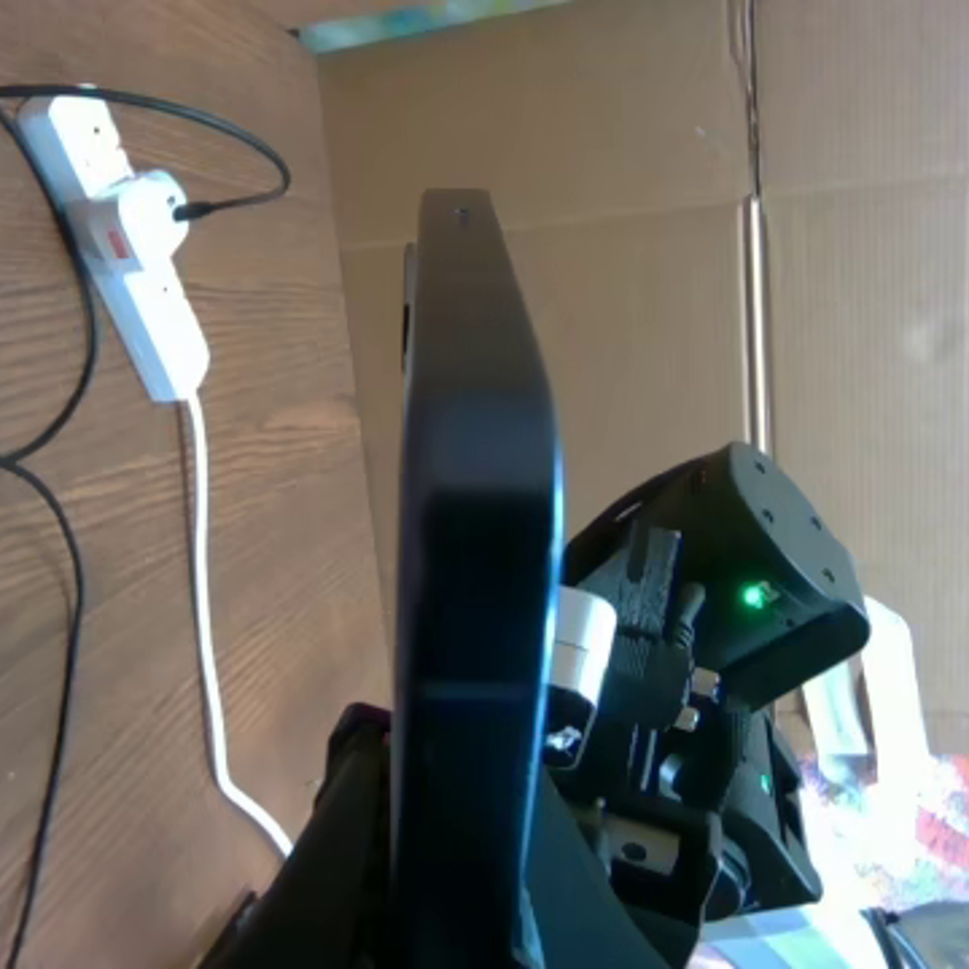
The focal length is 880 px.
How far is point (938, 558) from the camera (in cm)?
90.5
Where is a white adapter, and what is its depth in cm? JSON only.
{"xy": [119, 203], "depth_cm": 50.7}
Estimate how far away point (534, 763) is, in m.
0.06
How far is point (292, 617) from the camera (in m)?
0.82
